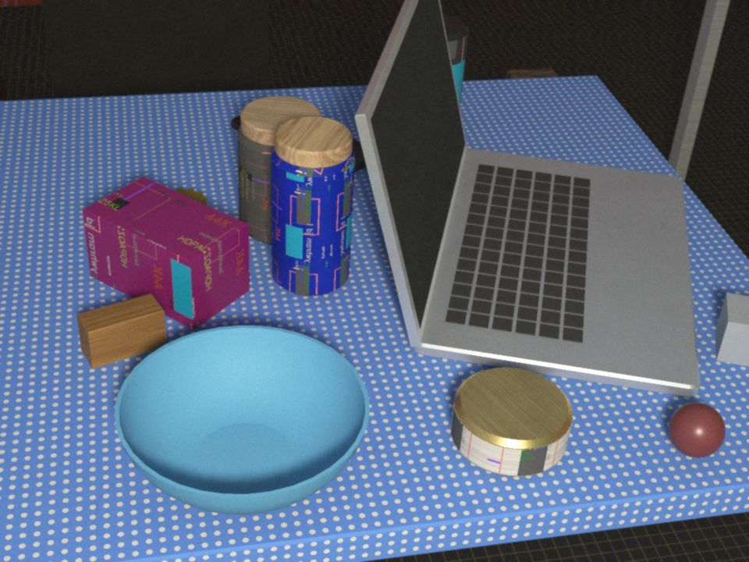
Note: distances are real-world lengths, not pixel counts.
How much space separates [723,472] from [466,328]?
0.225 m

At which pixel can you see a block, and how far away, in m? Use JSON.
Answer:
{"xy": [122, 330], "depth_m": 0.841}

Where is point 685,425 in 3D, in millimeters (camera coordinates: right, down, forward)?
(220, 102, 785)

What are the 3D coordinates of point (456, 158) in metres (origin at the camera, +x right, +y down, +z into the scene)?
(0.080, -0.119, 1.076)

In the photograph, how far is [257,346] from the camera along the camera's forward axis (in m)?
0.818

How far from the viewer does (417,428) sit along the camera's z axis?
2.669ft

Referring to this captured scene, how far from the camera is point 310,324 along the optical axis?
0.907 m

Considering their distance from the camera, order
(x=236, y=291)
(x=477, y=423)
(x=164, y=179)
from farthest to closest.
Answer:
(x=164, y=179), (x=236, y=291), (x=477, y=423)

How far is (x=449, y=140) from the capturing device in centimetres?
104.5

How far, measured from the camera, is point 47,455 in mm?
772

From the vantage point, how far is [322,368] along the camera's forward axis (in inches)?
31.66

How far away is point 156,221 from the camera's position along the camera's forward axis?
895 millimetres

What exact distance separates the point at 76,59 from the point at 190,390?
1.203 meters

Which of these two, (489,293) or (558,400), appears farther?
(489,293)

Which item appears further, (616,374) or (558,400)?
(616,374)

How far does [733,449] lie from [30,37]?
3087 mm

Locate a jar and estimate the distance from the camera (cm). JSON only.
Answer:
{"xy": [311, 205], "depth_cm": 87.8}

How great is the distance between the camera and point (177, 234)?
88.1 centimetres

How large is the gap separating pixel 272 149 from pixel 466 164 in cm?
24.9
